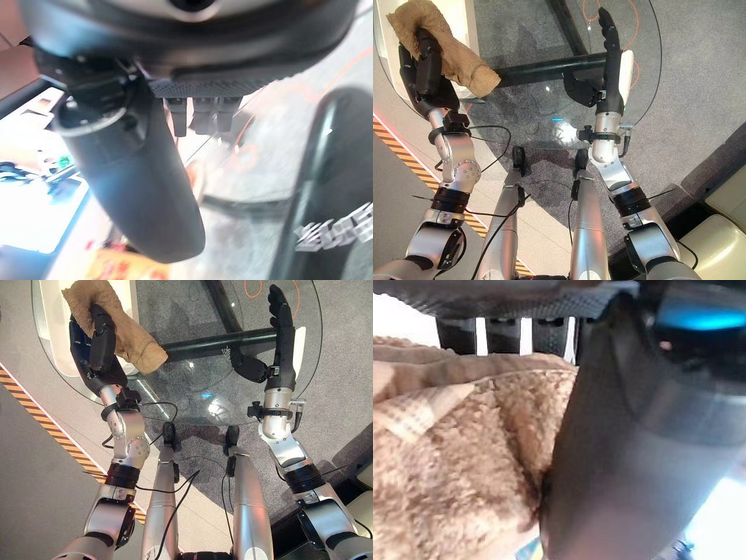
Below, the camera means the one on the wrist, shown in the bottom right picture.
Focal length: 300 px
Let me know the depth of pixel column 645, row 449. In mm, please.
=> About 58 mm.
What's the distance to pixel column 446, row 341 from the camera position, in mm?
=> About 110 mm.
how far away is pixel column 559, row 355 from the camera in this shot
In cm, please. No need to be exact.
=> About 13 cm.
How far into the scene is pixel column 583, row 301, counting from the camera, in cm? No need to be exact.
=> About 7 cm.
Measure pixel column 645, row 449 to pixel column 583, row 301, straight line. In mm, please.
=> About 37 mm.
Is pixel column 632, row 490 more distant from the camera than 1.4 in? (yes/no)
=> Yes.
